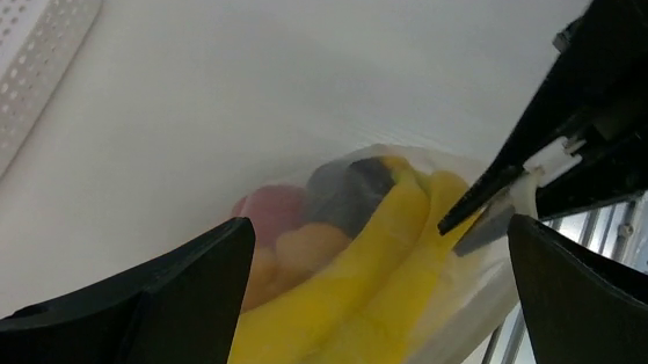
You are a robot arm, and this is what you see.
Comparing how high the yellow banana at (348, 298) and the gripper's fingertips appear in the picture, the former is lower.
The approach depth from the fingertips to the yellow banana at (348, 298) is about 1.2 cm.
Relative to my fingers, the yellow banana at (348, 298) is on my left.
